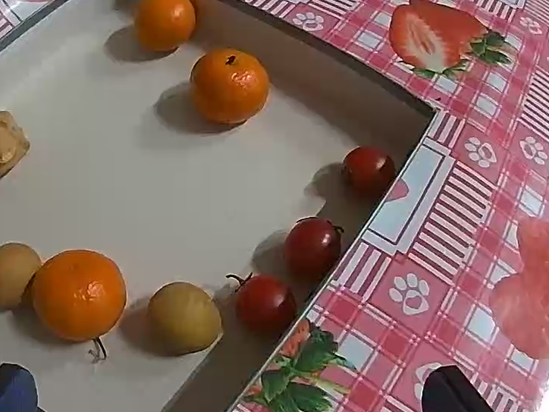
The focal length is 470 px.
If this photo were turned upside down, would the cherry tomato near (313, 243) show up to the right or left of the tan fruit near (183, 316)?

Left

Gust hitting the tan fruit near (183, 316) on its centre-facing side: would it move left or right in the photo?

Left

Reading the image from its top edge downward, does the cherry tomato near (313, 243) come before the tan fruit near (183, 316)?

Yes

